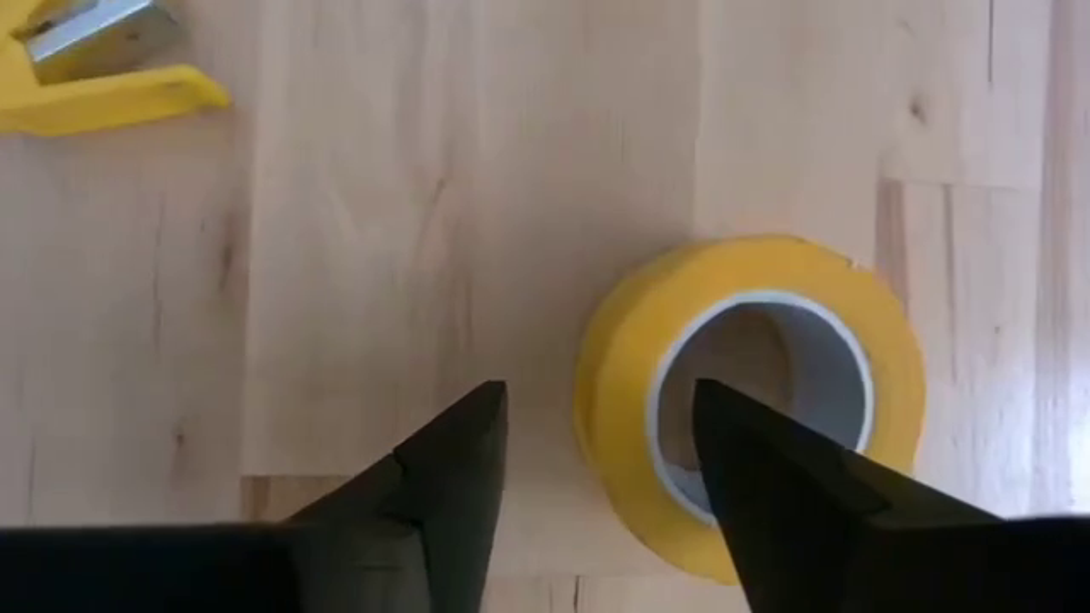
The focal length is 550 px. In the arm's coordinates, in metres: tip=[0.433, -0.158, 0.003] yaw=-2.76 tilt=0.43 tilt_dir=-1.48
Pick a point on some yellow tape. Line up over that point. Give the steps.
Yellow tape: pixel (637, 341)
Going straight down, the gripper lands at: (609, 401)
Error right in the picture ≈ 0.002 m
Error up in the picture ≈ 0.012 m
Picture right, in the arm's axes = (cos(yaw), sin(yaw)) = (cos(-2.76), sin(-2.76)) = (-0.928, -0.372)
Picture up, in the arm's axes = (-sin(yaw), cos(yaw)) = (0.372, -0.928)
Move = error right · picture right + error up · picture up = 0.002 · (-0.928, -0.372) + 0.012 · (0.372, -0.928) = (0.003, -0.012) m
Target = tip + move = (0.433, -0.158) + (0.003, -0.012) = (0.436, -0.170) m
Length of the move = √(0.003² + (-0.012)²) = 0.012 m
Lined up before moving (within 0.02 m)? 0.012 < 0.02, so yes
